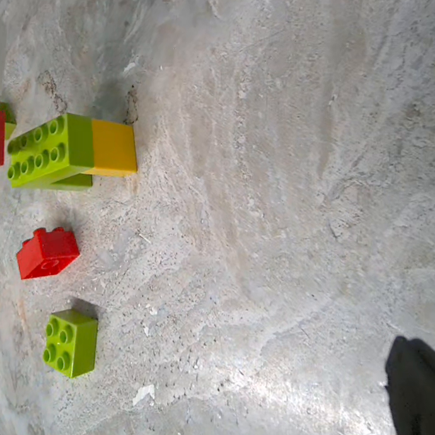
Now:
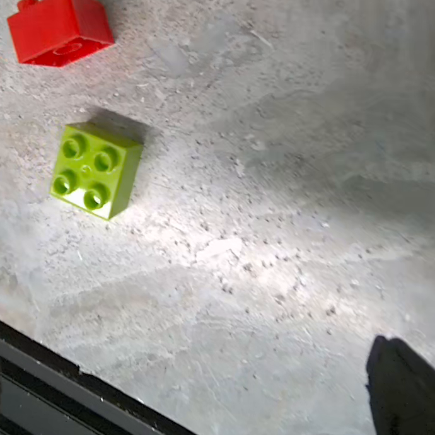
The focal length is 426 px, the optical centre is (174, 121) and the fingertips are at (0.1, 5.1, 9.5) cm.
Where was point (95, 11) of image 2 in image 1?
[65, 237]
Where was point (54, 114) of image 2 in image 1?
[56, 306]
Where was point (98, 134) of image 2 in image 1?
[66, 317]
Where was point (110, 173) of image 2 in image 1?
[70, 343]
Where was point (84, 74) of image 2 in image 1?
[67, 276]
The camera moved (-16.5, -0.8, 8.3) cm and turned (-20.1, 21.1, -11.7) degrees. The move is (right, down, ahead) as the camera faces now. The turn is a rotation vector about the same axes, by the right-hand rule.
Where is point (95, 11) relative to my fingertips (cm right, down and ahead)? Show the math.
Same point in image 1: (65, 237)
Lens distortion: small
With the camera's turn undone = (65, 237) rotated by (20.1, -21.1, 11.7) degrees = (-134, 45)
Disparity in x = -134 − 95 = -229 px
Pixels from centre = -134 − 174 = -308 px
Depth = (focal length × move right − pixels from centre × move ahead) / disparity = (426 × (-16.5) − (-308) × 8.3) / (-229) = (-7029 − (-2556.4)) / (-229) = -4472.6 / (-229) = 19.5 cm
Right of the camera ≈ -3.6 cm
Down from the camera ≈ -4.7 cm
Offset = (right, down, depth) − fingertips = (-3.6, -4.7, 19.5) − (0.1, 5.1, 9.5) = (-3.7, -9.8, 10.0) cm
Between the fingers? no
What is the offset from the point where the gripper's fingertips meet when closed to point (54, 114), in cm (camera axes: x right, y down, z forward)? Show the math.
Same point in image 1: (56, 306)
Lens distortion: small
With the camera's turn undone = (56, 306) rotated by (20.1, -21.1, 11.7) degrees = (-149, 118)
Disparity in x = -149 − 54 = -203 px
Pixels from centre = -149 − 174 = -323 px
Depth = (focal length × move right − pixels from centre × move ahead) / disparity = (426 × (-16.5) − (-323) × 8.3) / (-203) = (-7029 − (-2680.9)) / (-203) = -4348.1 / (-203) = 21.4 cm
Right of the camera = (x − centre x) × depth / focal length = (54 − 174) × 21.4 / 426 = -6.0 cm
Down from the camera = (y − centre y) × depth / focal length = (114 − 121) × 21.4 / 426 = -0.4 cm
Offset = (right, down, depth) − fingertips = (-6.0, -0.4, 21.4) − (0.1, 5.1, 9.5) = (-6.1, -5.5, 11.9) cm
Between the fingers? no
